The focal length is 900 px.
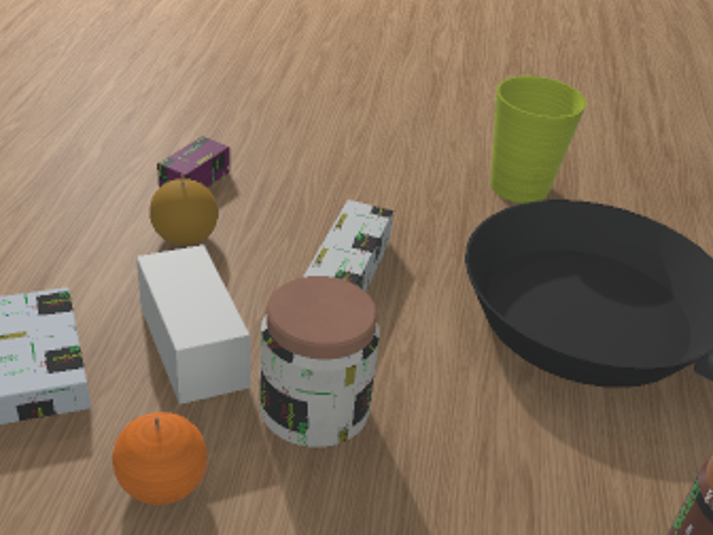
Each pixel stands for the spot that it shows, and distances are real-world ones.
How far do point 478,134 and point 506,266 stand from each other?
26.3 cm

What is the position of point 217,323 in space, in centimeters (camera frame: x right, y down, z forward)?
(-10.5, 4.3, 68.0)

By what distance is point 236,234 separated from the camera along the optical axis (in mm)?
871

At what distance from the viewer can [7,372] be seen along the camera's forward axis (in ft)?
2.158

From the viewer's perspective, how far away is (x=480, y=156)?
3.395 feet

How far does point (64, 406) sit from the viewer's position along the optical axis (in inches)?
26.13

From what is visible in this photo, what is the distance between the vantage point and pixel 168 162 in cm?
90.5

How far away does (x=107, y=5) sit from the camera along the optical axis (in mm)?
1275

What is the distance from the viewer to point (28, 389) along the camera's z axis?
646 mm

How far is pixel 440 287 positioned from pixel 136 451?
1.154ft

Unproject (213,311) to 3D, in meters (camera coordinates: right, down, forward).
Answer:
(-0.110, 0.034, 0.691)

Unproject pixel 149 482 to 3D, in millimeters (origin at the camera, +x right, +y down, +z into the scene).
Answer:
(-134, 140, 574)

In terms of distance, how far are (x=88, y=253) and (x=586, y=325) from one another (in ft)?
1.494

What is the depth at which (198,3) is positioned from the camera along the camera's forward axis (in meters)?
1.310

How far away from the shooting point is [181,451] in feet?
1.908
